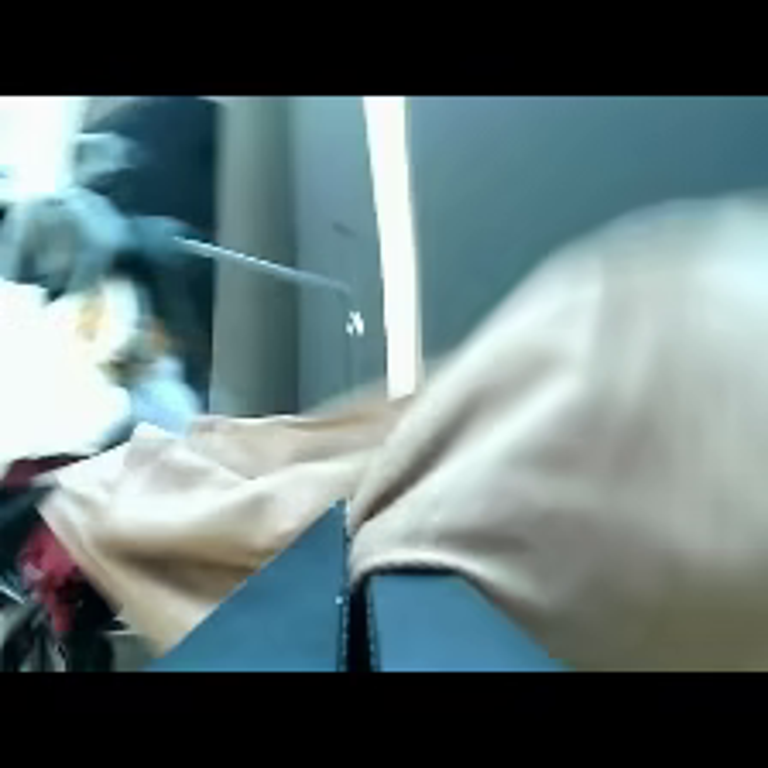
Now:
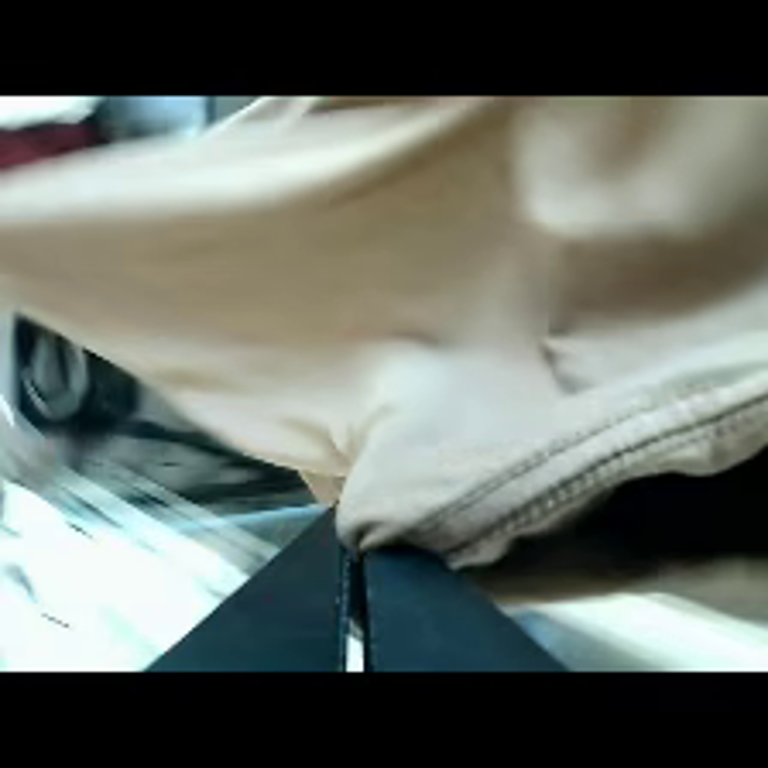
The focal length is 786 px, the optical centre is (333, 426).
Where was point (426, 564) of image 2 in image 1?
on the gripper
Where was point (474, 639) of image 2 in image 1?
on the gripper
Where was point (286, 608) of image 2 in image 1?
on the gripper
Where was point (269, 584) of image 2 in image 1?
on the gripper
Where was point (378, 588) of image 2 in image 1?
on the gripper
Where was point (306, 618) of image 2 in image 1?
on the gripper
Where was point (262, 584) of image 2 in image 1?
on the gripper
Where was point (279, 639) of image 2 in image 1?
on the gripper
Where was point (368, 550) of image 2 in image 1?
on the gripper
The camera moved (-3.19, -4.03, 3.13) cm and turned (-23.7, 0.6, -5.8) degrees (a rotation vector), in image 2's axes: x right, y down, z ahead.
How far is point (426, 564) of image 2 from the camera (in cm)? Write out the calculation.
In image 1: it moves with the camera, so can't triangulate
Depth: about 13.2 cm
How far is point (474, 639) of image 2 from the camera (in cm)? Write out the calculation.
In image 1: it moves with the camera, so can't triangulate
Depth: about 10.6 cm
